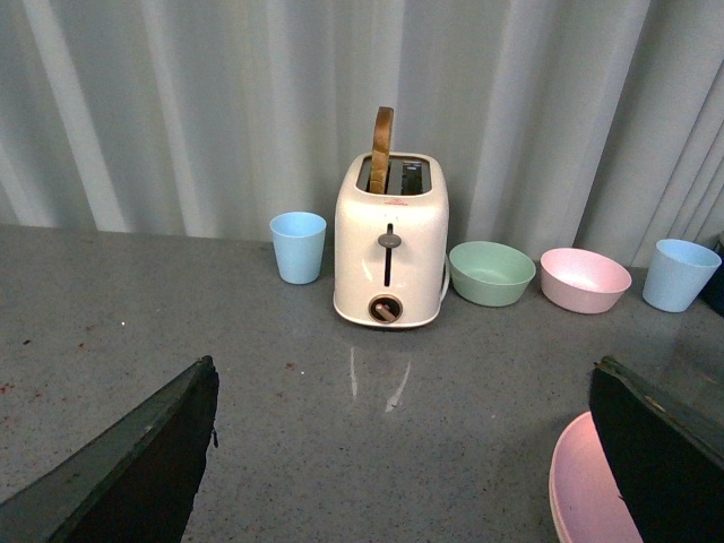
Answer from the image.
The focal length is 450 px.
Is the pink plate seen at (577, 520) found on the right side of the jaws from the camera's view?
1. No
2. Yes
2

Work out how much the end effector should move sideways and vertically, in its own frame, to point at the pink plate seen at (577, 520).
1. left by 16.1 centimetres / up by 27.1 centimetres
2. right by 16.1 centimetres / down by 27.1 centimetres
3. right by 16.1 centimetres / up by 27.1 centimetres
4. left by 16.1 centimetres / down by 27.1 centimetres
2

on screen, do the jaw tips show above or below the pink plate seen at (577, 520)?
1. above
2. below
1

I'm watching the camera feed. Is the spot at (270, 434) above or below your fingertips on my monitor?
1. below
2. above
1

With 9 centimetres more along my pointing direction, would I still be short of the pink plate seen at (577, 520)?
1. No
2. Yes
2

